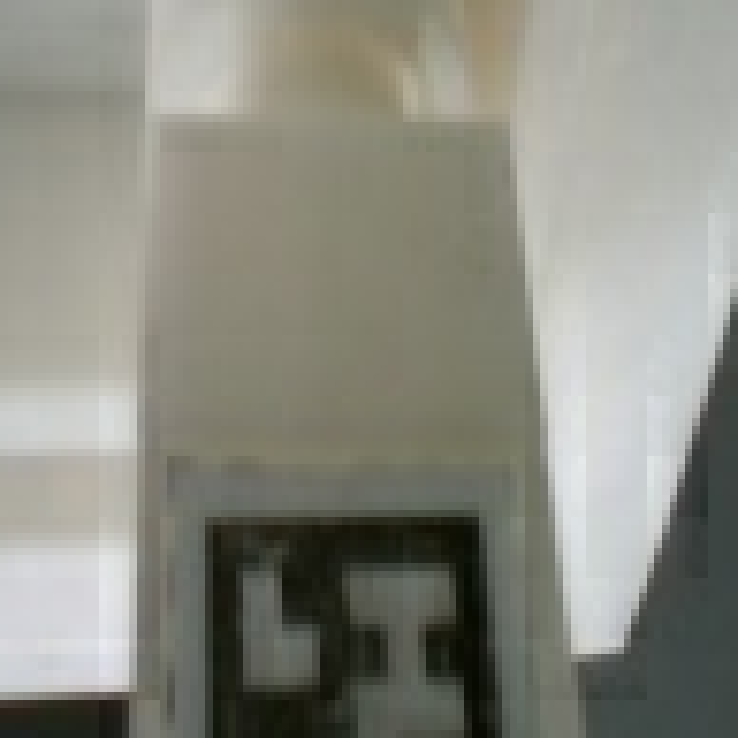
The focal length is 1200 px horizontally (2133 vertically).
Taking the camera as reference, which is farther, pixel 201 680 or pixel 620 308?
pixel 620 308

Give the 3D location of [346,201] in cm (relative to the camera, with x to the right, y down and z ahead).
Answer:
(-0.2, -0.8, 9.7)

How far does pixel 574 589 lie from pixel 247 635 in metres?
0.079

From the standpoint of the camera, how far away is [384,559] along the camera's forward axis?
3.39 inches

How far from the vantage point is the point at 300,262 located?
95mm

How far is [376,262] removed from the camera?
9.5 cm

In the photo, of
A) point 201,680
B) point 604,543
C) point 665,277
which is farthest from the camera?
point 604,543

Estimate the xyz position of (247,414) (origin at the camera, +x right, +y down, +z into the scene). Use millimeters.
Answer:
(-9, 2, 89)

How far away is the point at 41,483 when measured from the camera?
5.53 inches

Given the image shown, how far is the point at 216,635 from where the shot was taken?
83 millimetres

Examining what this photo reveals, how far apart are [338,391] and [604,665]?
5.45 inches

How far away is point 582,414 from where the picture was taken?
5.40 inches

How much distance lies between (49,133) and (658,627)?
121 millimetres

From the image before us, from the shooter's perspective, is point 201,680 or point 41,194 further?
point 41,194

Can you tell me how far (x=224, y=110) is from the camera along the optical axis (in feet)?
0.357

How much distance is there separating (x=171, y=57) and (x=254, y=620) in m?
0.041

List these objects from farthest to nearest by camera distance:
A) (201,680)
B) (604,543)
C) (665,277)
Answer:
1. (604,543)
2. (665,277)
3. (201,680)

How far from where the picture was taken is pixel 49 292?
13.8 cm

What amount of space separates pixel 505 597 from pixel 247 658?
18 millimetres

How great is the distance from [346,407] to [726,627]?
0.142 meters

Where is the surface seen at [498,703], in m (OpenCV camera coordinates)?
(0.009, 0.013, 0.083)

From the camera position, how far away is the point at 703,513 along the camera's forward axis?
0.651 feet
